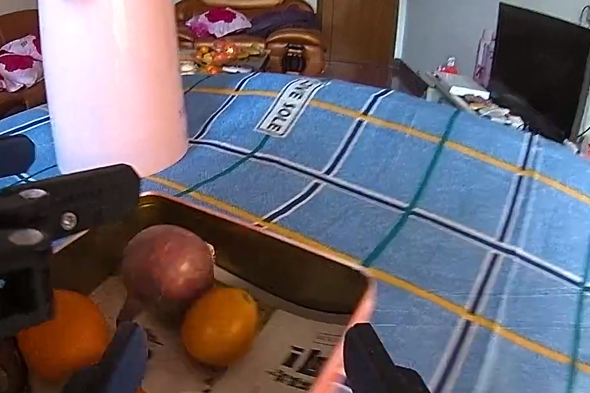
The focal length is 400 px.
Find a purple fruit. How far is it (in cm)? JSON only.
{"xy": [167, 272], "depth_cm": 19.0}
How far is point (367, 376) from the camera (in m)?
0.097
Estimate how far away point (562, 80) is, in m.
1.097
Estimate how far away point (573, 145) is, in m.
1.050
